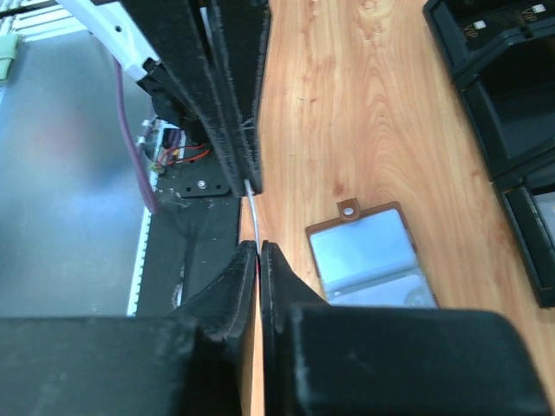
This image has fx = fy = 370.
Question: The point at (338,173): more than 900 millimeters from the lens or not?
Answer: no

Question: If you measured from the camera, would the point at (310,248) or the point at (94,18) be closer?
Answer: the point at (94,18)

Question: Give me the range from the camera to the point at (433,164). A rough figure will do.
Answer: 414 millimeters

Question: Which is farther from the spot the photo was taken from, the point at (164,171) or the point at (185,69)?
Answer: the point at (164,171)

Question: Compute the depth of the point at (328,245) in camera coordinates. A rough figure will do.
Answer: 396 millimeters

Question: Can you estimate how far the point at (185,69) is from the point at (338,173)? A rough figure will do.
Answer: 341 millimeters

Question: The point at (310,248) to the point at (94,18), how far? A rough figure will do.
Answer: 303 millimeters

